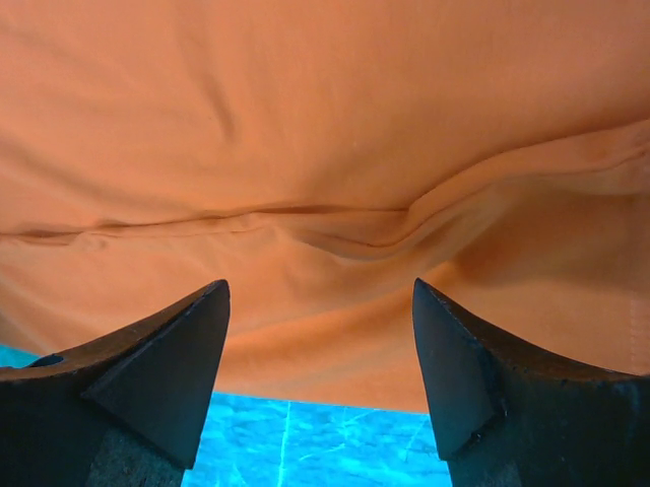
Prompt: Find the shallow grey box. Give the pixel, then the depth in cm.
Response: can't see any shallow grey box

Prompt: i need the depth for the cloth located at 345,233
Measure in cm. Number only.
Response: 17.5

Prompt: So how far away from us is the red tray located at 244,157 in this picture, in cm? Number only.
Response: not in view

